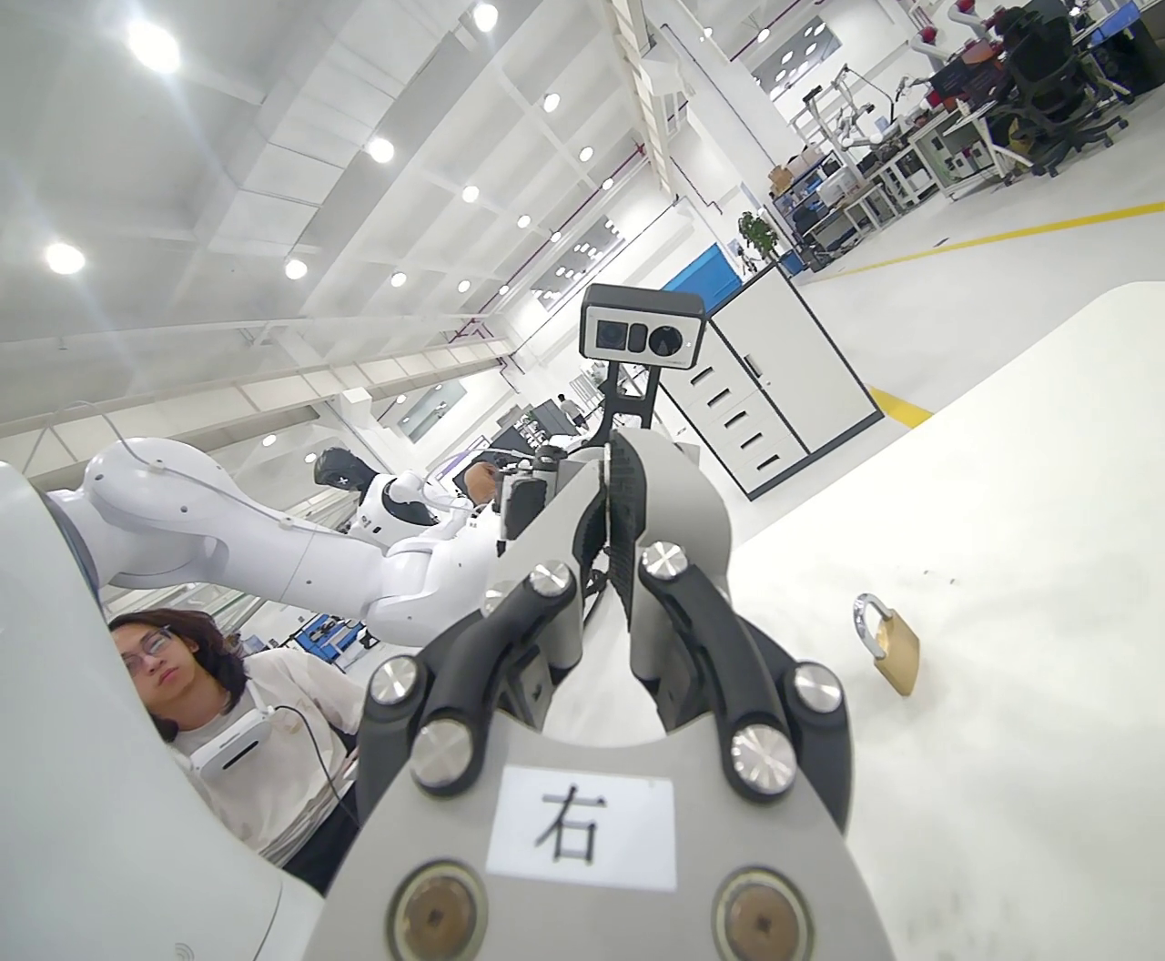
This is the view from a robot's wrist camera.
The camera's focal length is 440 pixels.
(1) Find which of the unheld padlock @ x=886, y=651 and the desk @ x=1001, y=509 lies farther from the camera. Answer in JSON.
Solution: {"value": "desk"}
